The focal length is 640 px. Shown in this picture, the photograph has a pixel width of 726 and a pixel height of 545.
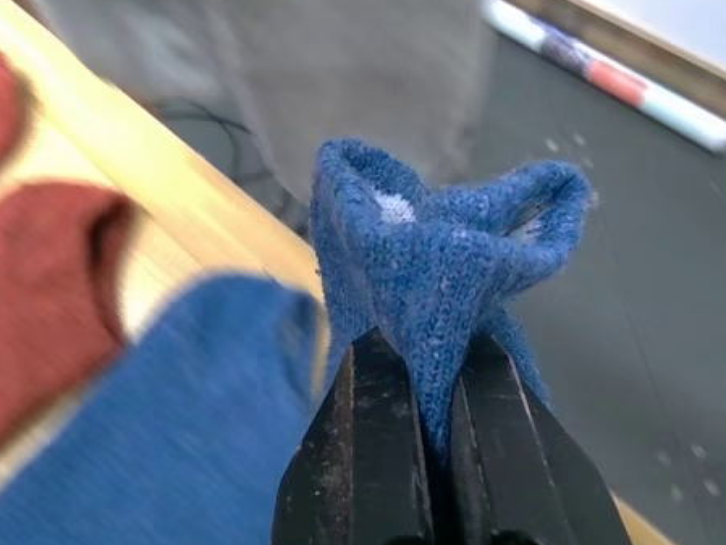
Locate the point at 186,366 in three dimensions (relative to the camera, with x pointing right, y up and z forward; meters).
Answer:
(-0.064, -0.034, 0.230)

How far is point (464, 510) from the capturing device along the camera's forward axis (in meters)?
0.06

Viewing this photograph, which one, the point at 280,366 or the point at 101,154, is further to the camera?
the point at 101,154

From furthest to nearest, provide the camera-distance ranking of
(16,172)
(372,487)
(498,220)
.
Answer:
(16,172) → (498,220) → (372,487)

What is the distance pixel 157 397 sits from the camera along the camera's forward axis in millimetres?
228

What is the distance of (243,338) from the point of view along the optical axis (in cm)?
23.1

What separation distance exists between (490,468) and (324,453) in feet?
0.06

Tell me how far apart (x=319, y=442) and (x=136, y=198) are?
0.23 meters

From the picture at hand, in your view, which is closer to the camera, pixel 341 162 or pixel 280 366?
pixel 341 162

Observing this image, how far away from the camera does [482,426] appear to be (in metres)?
0.07

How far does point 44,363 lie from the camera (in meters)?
0.24

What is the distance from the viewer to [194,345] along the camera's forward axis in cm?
23.2

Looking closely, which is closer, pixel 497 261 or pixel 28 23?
pixel 497 261

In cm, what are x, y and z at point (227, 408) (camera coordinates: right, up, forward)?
(-4.8, -4.8, 22.3)

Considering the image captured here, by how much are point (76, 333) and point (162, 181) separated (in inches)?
2.99

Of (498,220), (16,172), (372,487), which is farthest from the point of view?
(16,172)

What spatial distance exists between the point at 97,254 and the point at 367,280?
213 mm

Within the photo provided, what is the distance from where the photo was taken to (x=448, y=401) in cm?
7.2

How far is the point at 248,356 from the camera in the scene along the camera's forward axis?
0.23m

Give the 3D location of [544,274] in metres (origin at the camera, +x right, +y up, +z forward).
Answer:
(0.021, 0.000, 0.074)

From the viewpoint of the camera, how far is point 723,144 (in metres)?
0.94

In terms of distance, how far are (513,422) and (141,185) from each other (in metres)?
0.25

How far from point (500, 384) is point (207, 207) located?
0.22 meters
